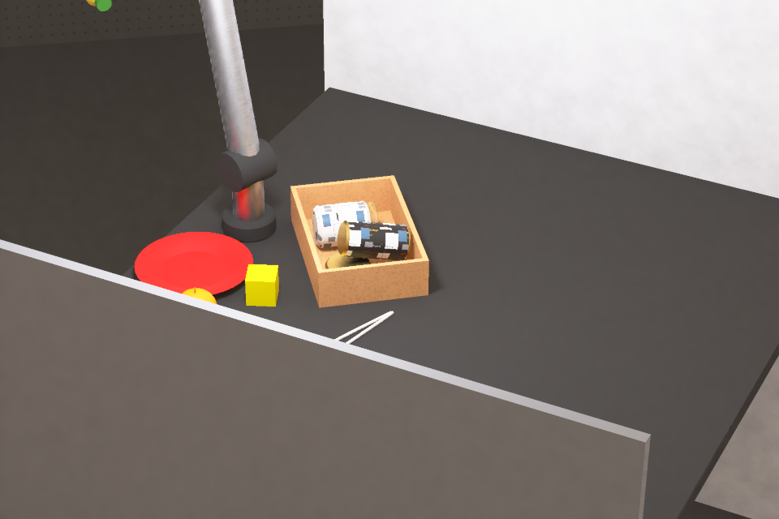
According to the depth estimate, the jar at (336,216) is 3.73 m from the camera.
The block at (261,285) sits 3.59 m from the camera.
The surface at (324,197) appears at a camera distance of 3.83 m.
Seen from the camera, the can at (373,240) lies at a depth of 3.64 m.
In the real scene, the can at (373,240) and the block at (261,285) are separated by 0.22 m, point to point.
